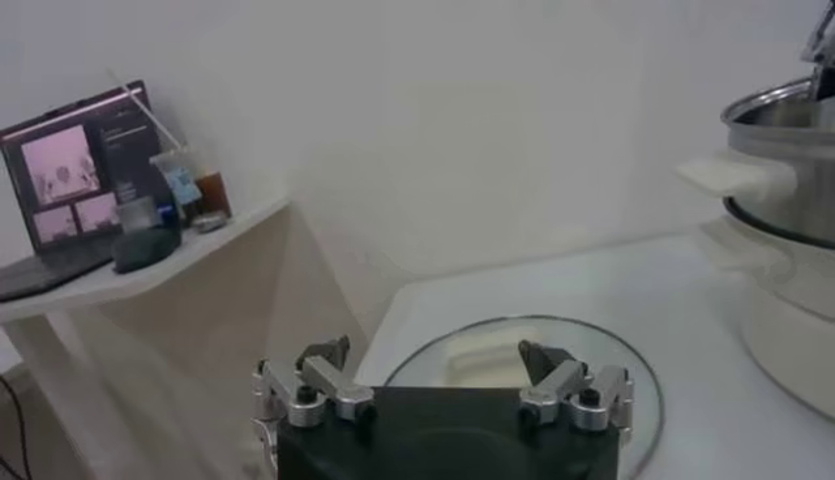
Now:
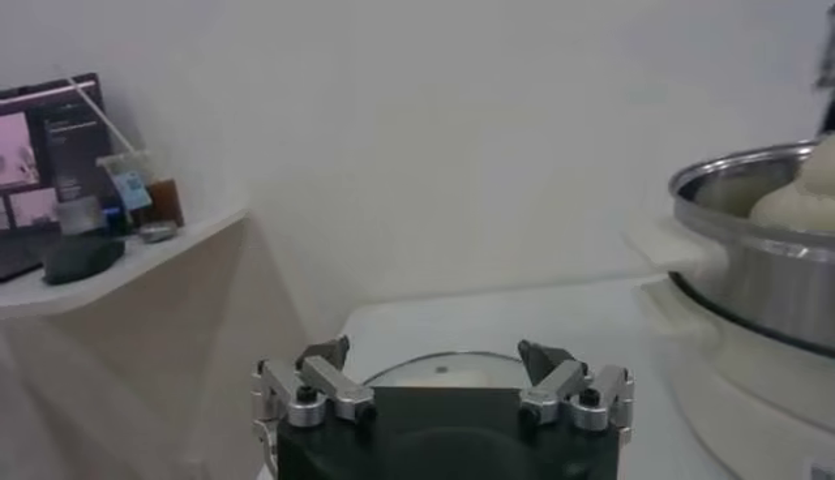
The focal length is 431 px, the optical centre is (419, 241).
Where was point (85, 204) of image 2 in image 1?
[141, 204]
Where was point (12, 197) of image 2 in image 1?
[77, 205]
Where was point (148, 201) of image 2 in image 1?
[198, 195]
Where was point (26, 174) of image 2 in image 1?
[88, 181]
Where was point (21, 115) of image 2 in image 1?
[79, 127]
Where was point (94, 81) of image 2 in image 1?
[141, 88]
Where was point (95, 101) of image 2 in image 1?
[145, 104]
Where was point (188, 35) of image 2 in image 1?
[223, 33]
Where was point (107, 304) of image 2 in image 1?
[167, 300]
